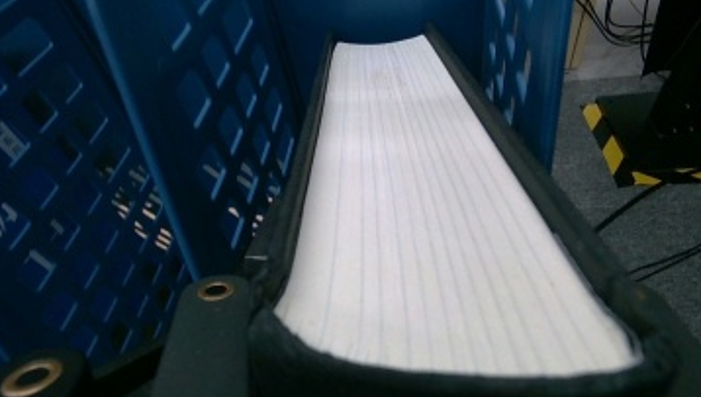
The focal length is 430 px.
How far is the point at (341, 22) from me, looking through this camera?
16.4 centimeters

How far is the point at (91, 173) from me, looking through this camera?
17.9 centimeters

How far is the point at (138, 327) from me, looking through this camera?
20.6 centimeters

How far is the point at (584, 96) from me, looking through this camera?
128.3 centimeters

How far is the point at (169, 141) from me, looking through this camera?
9.7 centimeters

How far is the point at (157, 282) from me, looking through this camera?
22.2 centimeters

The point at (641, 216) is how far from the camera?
100.6 centimeters

